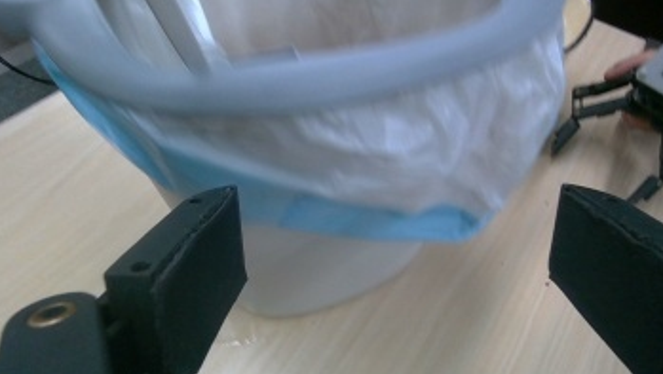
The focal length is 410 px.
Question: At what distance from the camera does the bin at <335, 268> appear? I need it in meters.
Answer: 0.278

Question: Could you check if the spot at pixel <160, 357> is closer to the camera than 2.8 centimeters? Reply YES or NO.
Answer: NO

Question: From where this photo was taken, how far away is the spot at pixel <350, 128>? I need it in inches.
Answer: 5.2

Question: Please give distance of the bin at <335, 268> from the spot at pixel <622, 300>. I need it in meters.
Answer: 0.216

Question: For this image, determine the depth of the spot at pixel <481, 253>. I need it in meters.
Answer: 0.361

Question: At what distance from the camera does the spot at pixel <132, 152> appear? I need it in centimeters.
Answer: 14.1

